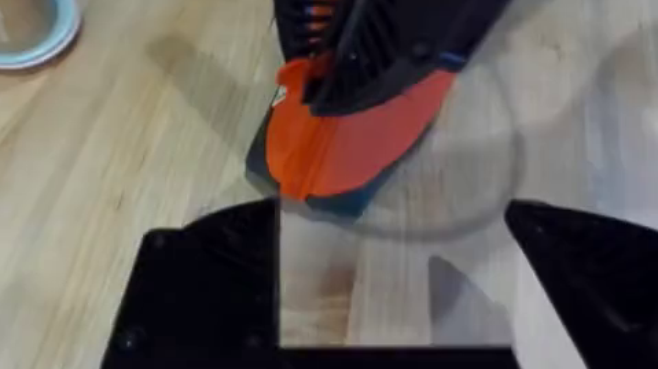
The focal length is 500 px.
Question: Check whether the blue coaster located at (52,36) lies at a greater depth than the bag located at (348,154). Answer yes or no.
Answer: Yes.

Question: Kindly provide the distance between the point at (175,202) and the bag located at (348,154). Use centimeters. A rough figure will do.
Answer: ~11 cm.

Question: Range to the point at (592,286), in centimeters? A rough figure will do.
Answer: ~18 cm.

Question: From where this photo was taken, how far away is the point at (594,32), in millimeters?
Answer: ~396 mm.

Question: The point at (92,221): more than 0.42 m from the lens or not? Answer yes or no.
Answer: No.

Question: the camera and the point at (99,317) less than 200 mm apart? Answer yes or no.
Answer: No.

